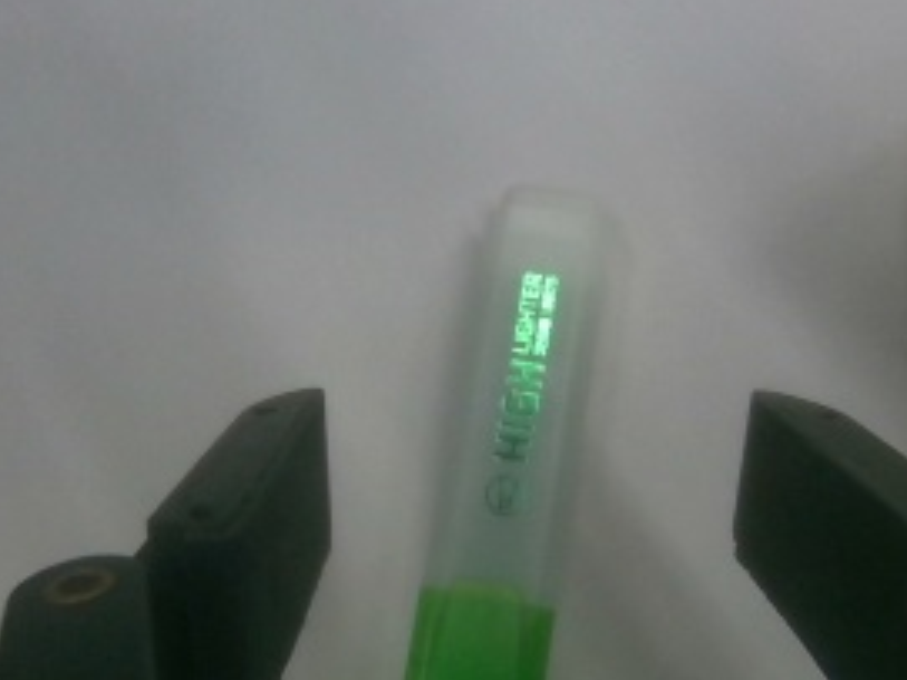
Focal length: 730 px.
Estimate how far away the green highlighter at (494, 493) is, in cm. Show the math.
Physical size: about 2.0 cm
Opposite edges: (451, 487), (564, 503)
Size in pixels = sqrt((564 - 451)^2 + (503 - 487)^2) = 114 px
Depth = focal length * physical size / size in pixels = 730 * 2.0 / 114 = 12.8 cm
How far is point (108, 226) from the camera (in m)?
0.163
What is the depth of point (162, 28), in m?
0.178
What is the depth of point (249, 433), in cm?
8.6
